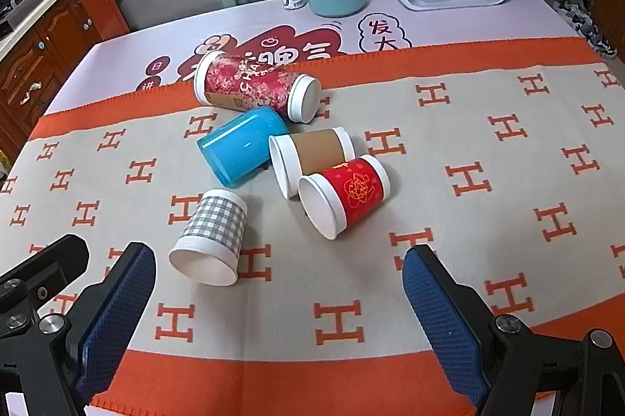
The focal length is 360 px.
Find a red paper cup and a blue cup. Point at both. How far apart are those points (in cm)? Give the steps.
Red paper cup: at (337, 197), depth ≈ 34.4 cm
Blue cup: at (234, 148), depth ≈ 43.2 cm
Offset in the image plane ≈ 11.9 cm
Depth offset = 43.2 − 34.4 = 8.8 cm
Straight-line distance = √(offset in the image plane² + depth offset²) = √(11.9² + 8.8²) = 14.8 cm
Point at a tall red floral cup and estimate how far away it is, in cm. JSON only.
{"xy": [231, 82], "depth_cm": 49.7}
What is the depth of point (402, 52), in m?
0.565
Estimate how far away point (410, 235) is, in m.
0.365
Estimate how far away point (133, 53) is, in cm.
79.4
